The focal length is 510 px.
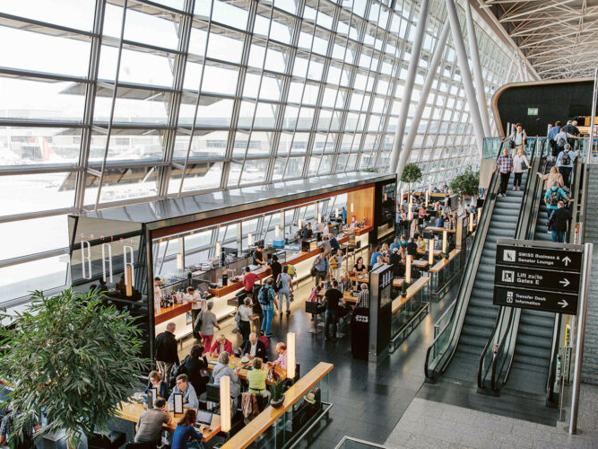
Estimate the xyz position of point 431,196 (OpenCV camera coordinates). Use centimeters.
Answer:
(833, -177, 3205)

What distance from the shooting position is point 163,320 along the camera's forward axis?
34.2 feet

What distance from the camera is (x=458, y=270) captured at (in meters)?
17.1

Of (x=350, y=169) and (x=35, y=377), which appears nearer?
(x=35, y=377)

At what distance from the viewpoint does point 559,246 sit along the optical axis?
712 centimetres

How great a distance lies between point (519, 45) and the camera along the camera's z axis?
46768 millimetres

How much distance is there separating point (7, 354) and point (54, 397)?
2.08ft

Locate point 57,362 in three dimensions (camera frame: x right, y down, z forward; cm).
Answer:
(-202, 115, 433)

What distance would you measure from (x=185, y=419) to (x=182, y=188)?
9.31 metres

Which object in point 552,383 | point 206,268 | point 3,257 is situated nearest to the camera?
point 552,383

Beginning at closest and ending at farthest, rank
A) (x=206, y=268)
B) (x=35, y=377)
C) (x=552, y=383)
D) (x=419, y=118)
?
1. (x=35, y=377)
2. (x=552, y=383)
3. (x=206, y=268)
4. (x=419, y=118)

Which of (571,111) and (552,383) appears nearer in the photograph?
(552,383)

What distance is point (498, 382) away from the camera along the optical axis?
874cm

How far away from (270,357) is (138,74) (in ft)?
23.9

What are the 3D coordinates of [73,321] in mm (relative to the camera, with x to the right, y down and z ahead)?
(-1979, 848, 4534)

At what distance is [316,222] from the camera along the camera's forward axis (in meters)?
19.4

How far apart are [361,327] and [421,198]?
21516 millimetres

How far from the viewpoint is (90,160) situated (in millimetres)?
11539

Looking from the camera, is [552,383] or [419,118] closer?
[552,383]

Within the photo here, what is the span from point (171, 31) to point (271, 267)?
641cm

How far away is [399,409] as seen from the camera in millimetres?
8159

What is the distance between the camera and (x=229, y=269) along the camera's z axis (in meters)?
13.2

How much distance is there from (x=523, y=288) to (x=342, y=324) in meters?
5.38
